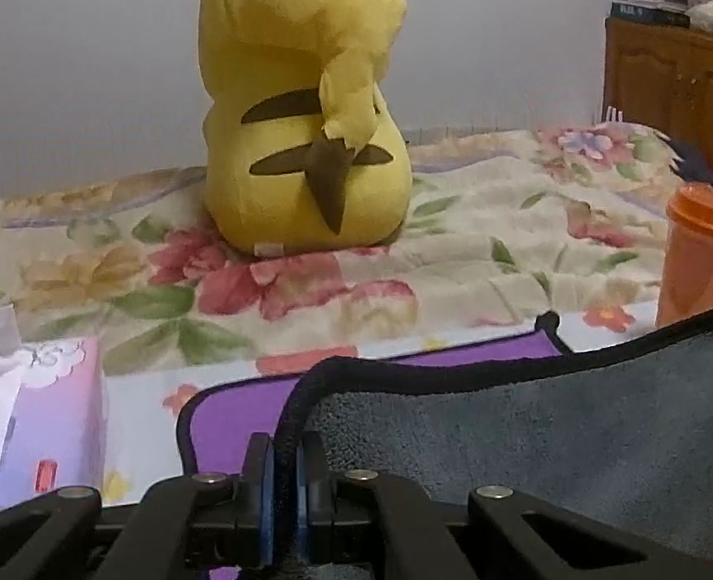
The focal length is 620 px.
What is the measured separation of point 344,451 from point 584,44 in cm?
191.1

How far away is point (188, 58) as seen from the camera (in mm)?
1405

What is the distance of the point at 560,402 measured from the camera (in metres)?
0.193

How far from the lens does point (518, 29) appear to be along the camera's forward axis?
64.80 inches

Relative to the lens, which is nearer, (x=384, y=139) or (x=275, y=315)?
(x=275, y=315)

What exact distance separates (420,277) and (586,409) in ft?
1.335

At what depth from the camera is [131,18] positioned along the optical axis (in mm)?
1316

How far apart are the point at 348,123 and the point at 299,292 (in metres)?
0.167

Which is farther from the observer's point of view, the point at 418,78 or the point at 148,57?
the point at 418,78

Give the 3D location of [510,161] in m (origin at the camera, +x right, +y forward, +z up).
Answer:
(0.238, 0.903, 0.196)

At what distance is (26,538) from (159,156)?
1528mm

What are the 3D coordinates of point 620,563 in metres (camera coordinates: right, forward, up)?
(0.038, 0.075, -0.038)

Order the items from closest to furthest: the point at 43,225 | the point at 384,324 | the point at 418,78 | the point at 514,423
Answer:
the point at 514,423 < the point at 384,324 < the point at 43,225 < the point at 418,78

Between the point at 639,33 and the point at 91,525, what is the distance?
1925mm

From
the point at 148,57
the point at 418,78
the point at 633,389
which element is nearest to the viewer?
the point at 633,389

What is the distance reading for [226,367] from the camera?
1.393 feet

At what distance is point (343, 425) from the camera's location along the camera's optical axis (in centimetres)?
16.1

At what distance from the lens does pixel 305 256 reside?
1.987 ft

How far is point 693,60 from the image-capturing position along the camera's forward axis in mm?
1401

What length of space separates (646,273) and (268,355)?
411 mm

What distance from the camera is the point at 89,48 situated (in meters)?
1.311

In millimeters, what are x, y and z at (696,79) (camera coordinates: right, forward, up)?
(937, 1414, 568)

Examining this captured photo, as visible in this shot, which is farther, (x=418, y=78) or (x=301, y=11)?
(x=418, y=78)
